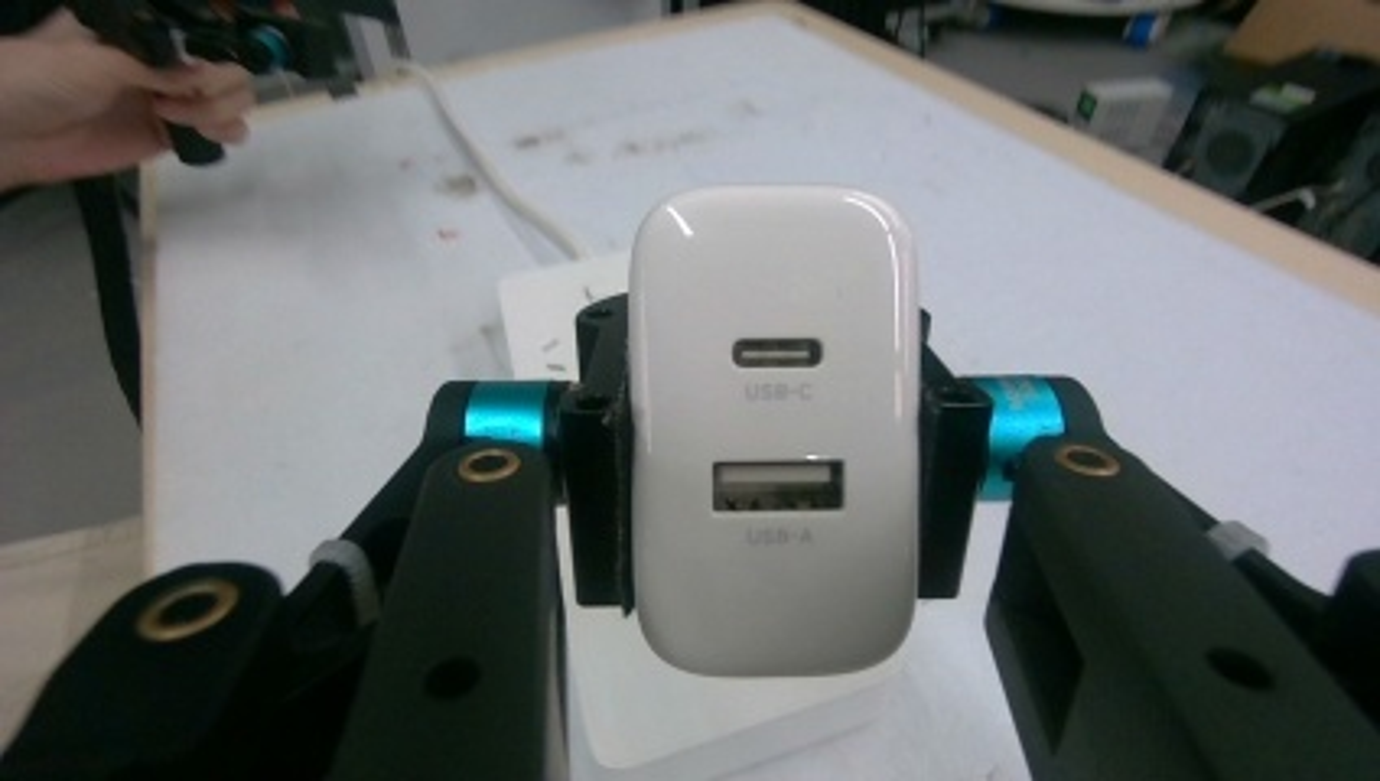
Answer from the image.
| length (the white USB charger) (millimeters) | 62 |
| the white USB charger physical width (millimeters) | 35 |
